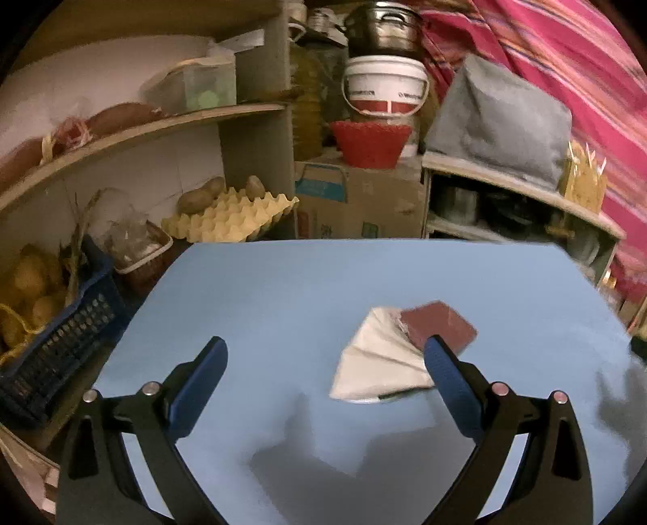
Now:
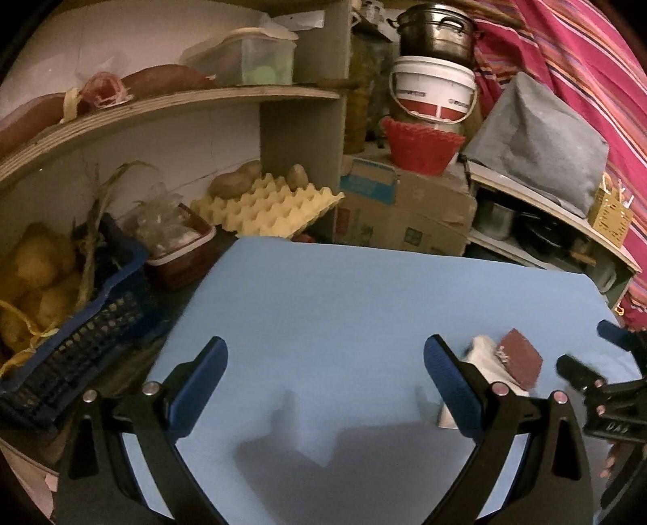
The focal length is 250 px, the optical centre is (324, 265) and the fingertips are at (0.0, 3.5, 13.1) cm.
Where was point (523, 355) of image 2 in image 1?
[441, 326]
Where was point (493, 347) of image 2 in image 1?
[395, 318]
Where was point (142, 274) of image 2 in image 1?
[110, 280]
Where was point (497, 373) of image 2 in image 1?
[397, 344]
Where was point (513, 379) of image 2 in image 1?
[416, 348]
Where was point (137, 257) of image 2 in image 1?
[105, 266]
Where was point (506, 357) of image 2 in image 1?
[405, 326]
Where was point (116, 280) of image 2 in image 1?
[89, 284]
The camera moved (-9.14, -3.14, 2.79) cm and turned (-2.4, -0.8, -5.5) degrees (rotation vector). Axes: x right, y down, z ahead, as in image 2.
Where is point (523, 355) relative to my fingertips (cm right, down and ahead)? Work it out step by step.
Same point in image 1: (441, 326)
Lens distortion: too large to triangulate
Depth ≈ 16.8 cm
Right of the camera ≈ 18.8 cm
Down from the camera ≈ 8.6 cm
From the fingertips = (right, down, depth) - fingertips = (18.8, 8.6, 16.8) - (0.0, 3.5, 13.1) = (18.8, 5.1, 3.7) cm
Would closing now pinch that exact spot? no
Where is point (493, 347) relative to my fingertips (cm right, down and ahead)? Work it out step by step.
Same point in image 1: (395, 318)
Lens distortion: too large to triangulate
Depth ≈ 17.4 cm
Right of the camera ≈ 15.0 cm
Down from the camera ≈ 7.3 cm
From the fingertips = (right, down, depth) - fingertips = (15.0, 7.3, 17.4) - (0.0, 3.5, 13.1) = (15.0, 3.8, 4.3) cm
Would closing now pinch that exact spot? no
